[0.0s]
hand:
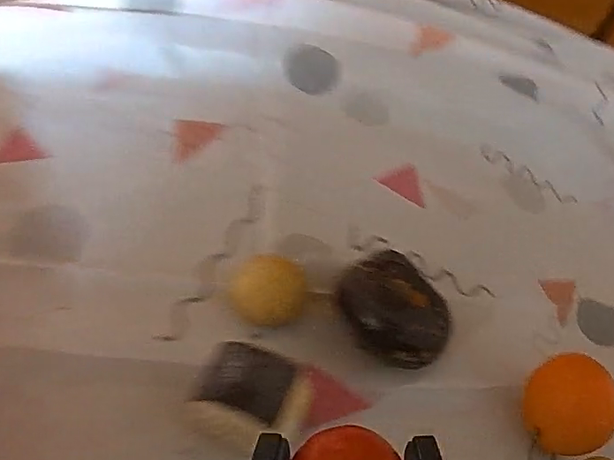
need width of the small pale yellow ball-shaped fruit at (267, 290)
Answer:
around 2.8 centimeters
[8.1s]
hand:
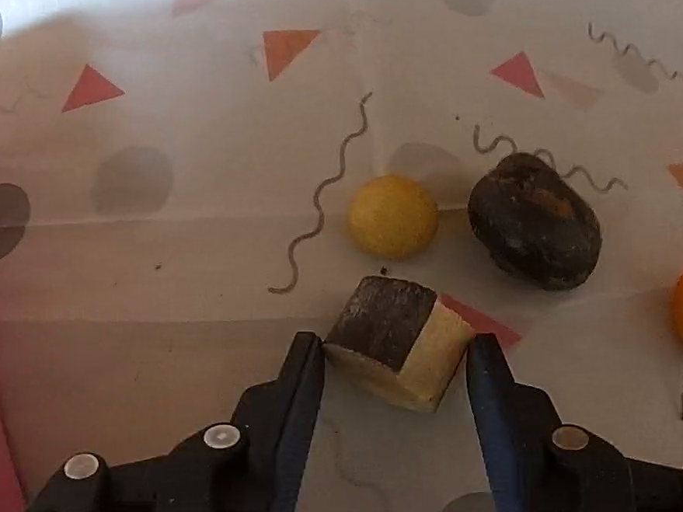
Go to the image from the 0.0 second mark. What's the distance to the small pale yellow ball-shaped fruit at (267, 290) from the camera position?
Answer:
around 18.2 centimeters
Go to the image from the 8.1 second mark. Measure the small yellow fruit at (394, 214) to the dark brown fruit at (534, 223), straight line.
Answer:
around 4.0 centimeters
